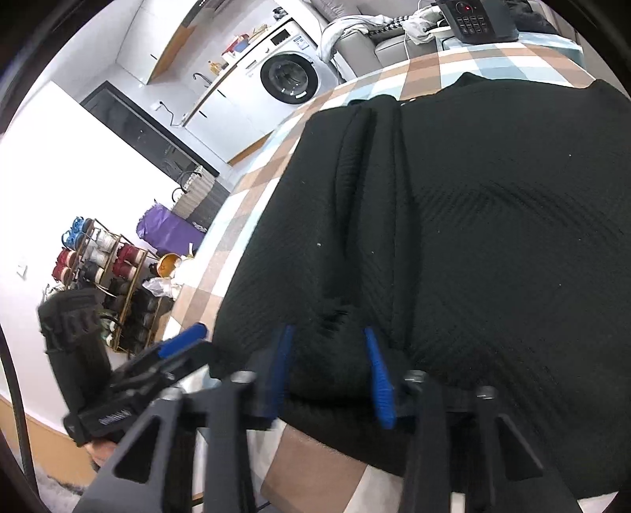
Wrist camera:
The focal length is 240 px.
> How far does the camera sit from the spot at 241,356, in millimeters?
130 millimeters.
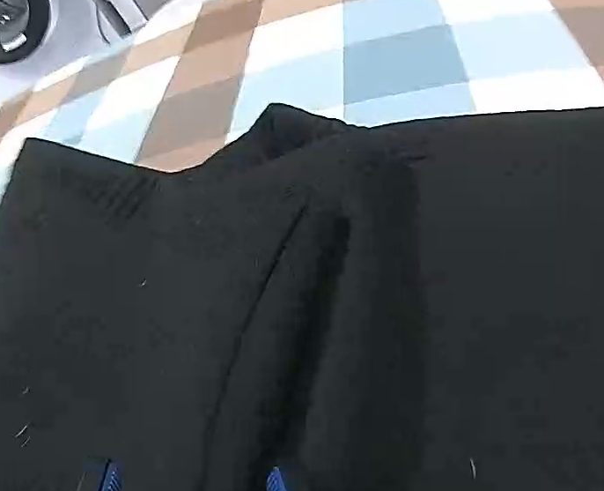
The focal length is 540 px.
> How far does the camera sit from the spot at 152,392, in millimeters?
159 millimeters.
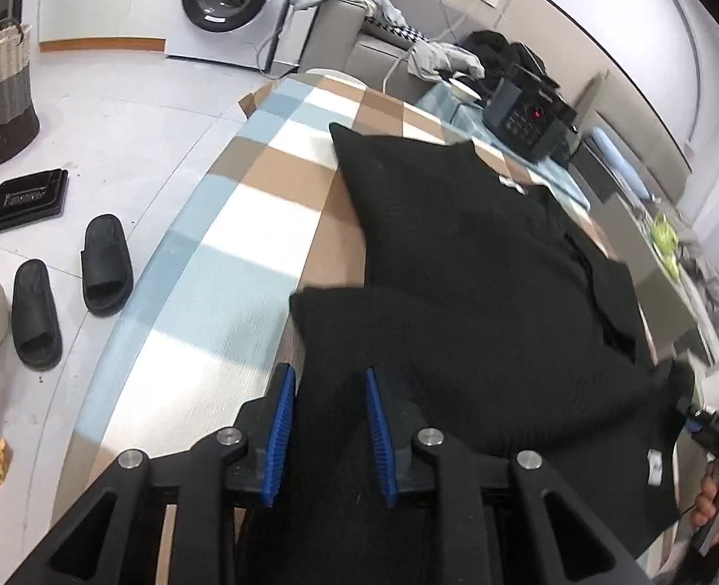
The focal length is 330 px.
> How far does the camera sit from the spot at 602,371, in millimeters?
231 millimeters.
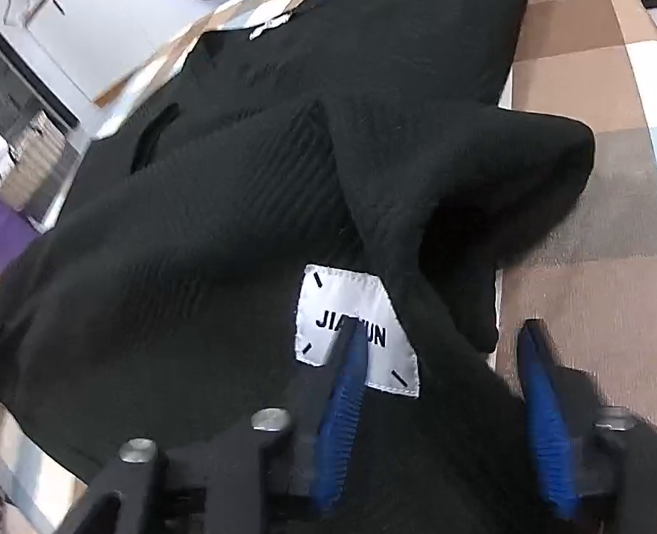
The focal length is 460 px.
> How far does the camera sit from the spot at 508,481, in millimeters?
117 millimeters.
